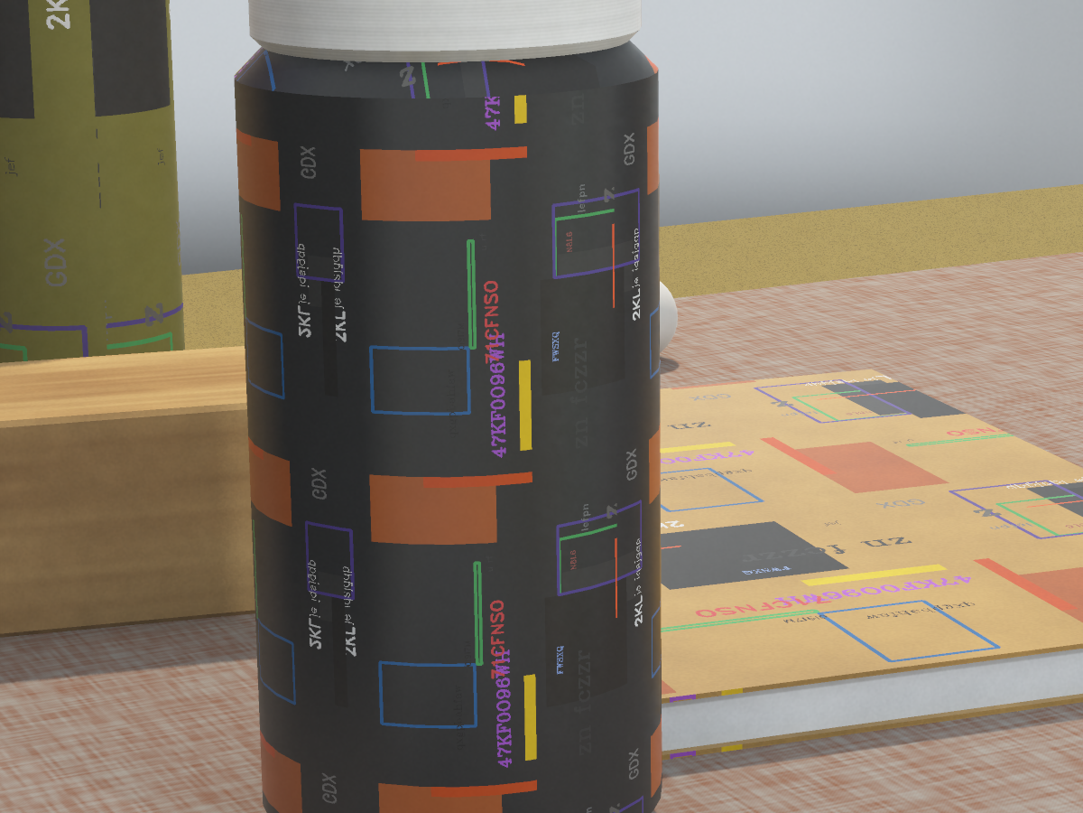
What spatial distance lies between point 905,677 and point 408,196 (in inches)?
6.39

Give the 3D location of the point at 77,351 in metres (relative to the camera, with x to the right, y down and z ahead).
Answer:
(-0.115, -0.013, 0.701)

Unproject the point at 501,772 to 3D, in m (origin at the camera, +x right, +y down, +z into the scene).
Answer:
(-0.007, 0.060, 0.463)

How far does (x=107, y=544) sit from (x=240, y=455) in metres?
0.034

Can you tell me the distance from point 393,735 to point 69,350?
26.5 cm

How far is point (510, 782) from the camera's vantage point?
0.464 metres

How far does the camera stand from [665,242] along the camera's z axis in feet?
18.112

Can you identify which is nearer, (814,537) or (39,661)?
(39,661)

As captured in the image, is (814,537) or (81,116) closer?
(814,537)

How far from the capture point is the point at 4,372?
25.28 inches

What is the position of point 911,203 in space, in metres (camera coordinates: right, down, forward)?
(0.771, -0.423, 5.923)

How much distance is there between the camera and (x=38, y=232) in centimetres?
69.4

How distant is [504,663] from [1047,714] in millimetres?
140

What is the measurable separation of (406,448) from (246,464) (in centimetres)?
16.7

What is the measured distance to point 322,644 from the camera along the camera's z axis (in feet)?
1.525

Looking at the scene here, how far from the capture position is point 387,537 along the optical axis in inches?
17.89

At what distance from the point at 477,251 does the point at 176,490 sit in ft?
0.606

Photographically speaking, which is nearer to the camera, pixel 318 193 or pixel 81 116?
pixel 318 193

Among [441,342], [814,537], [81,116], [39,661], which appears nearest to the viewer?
[441,342]

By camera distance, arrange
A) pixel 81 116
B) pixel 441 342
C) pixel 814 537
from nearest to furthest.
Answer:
pixel 441 342, pixel 814 537, pixel 81 116

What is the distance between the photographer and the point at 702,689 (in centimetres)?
53.1

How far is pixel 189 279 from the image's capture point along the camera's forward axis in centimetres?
521.9

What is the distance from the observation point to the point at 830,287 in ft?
3.182
